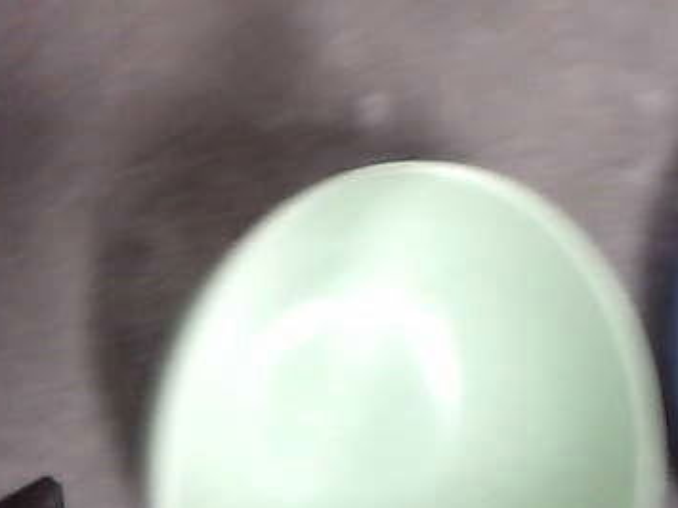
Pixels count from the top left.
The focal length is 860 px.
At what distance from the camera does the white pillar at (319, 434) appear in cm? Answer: White pillar not found.
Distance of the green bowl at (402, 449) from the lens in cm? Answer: 24.8 cm.
